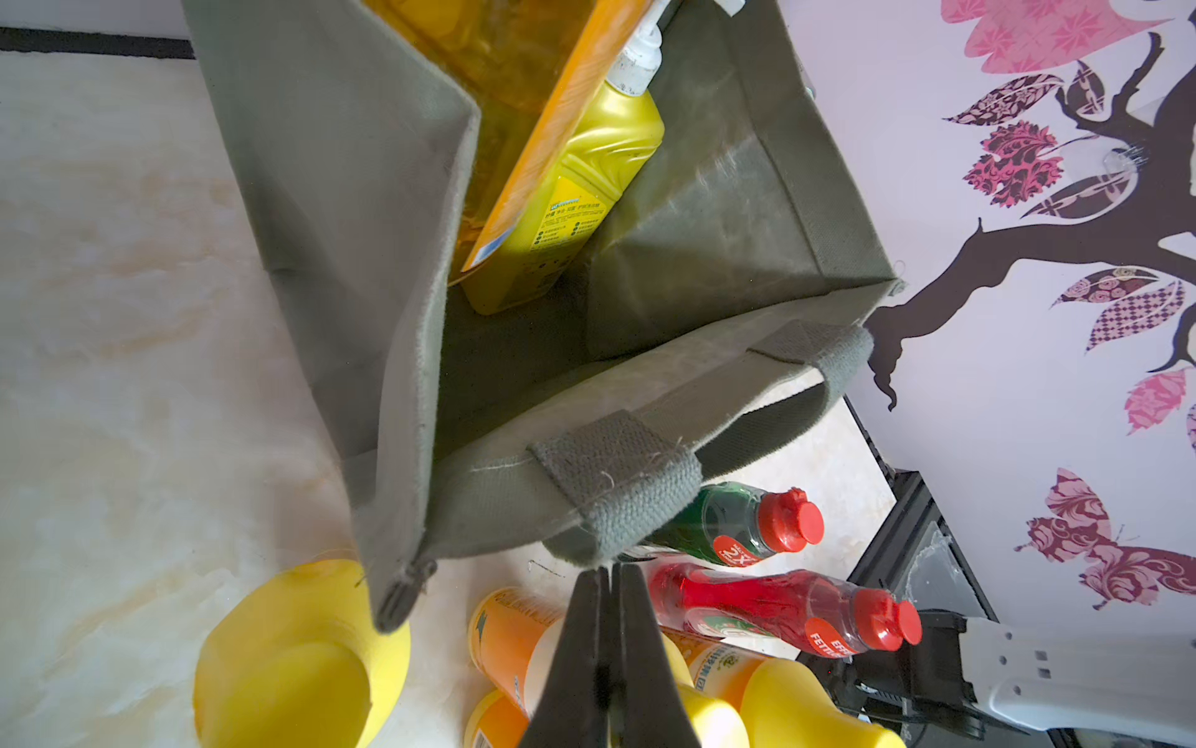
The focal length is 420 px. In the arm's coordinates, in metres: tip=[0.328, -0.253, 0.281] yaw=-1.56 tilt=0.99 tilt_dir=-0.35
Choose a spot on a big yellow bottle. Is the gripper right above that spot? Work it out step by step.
Big yellow bottle: pixel (616, 138)
Spot straight below the gripper: (432, 575)
Error right in the image ≈ 0.036 m
Error up in the image ≈ 0.213 m
Image right, in the arm's axes = (cos(yaw), sin(yaw)) = (cos(-1.56), sin(-1.56)) = (0.011, -1.000)
Image up, in the arm's axes = (-sin(yaw), cos(yaw)) = (1.000, 0.011)
Move = error right × image right + error up × image up = 0.036 × (0.011, -1.000) + 0.213 × (1.000, 0.011) = (0.213, -0.034) m
New position = tip + move = (0.328, -0.253) + (0.213, -0.034) = (0.541, -0.287) m
Distance to move = √(0.213² + (-0.034)²) = 0.216 m
Lined up (within 0.02 m)? 0.216 ≥ 0.02, so no
